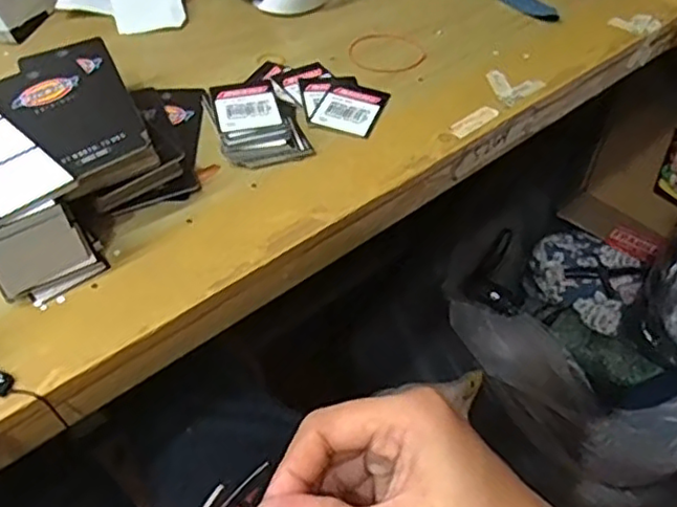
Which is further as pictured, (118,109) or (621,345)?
(621,345)

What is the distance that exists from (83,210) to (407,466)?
0.214 m

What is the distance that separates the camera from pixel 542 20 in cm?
48.8

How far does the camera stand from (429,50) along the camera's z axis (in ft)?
1.502

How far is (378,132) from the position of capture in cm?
39.6

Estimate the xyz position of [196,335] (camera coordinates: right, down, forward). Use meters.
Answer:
(-0.069, 0.040, 0.324)

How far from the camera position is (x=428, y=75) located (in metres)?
0.439

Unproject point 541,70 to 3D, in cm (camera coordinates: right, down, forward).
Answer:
(13.6, -12.3, 44.5)

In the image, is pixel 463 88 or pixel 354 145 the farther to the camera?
pixel 463 88

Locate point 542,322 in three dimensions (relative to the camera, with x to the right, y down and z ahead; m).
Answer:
(0.271, 0.091, 0.883)

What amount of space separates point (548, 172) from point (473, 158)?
0.656 meters

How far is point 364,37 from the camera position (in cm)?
46.8

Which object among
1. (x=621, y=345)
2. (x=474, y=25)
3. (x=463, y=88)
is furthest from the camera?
(x=621, y=345)

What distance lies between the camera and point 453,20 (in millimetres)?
486

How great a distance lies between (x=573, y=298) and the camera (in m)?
0.929

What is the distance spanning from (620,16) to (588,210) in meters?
0.451

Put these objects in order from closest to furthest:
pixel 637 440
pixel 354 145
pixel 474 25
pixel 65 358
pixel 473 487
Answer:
pixel 473 487 < pixel 65 358 < pixel 354 145 < pixel 474 25 < pixel 637 440

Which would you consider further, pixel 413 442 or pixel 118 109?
pixel 118 109

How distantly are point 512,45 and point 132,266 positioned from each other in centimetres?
30.3

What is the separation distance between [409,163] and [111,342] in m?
0.188

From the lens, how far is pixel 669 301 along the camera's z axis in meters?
0.816

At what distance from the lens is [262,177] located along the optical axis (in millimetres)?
367

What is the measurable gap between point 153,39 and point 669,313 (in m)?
0.670
